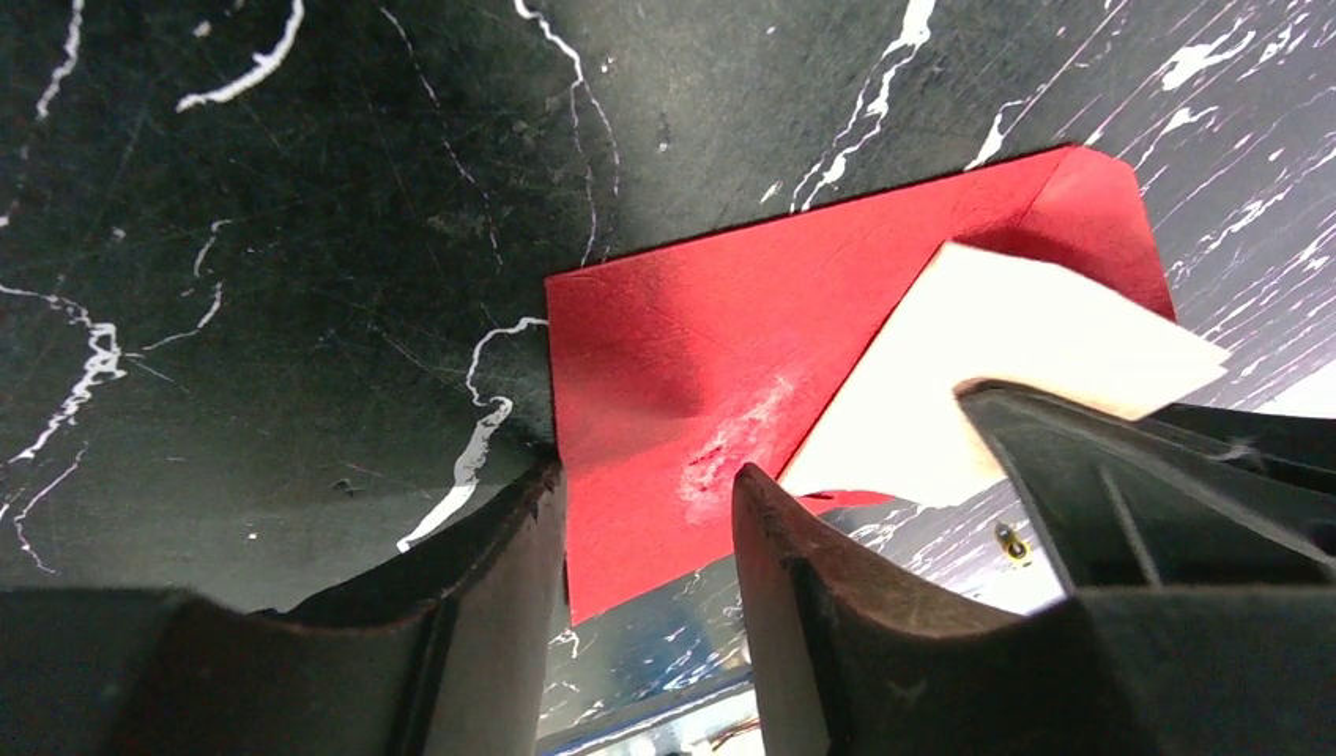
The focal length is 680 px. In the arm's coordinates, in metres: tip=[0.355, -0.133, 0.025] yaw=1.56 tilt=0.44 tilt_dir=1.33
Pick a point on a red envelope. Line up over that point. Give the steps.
Red envelope: at (716, 329)
Going straight down, the gripper lands at: (633, 442)
Error right in the picture: about 0.019 m
Error up in the picture: about 0.030 m
Picture right, in the arm's axes = (cos(yaw), sin(yaw)) = (cos(1.56), sin(1.56)) = (0.011, 1.000)
Picture up, in the arm's axes = (-sin(yaw), cos(yaw)) = (-1.000, 0.011)
Move = error right * picture right + error up * picture up = 0.019 * (0.011, 1.000) + 0.030 * (-1.000, 0.011) = (-0.030, 0.019) m
Target = tip + move = (0.355, -0.133) + (-0.030, 0.019) = (0.325, -0.114) m
Length of the move = sqrt((-0.030)^2 + 0.019^2) = 0.036 m
Lined up to begin with (within 0.02 m)? 0.036 >= 0.02, so no
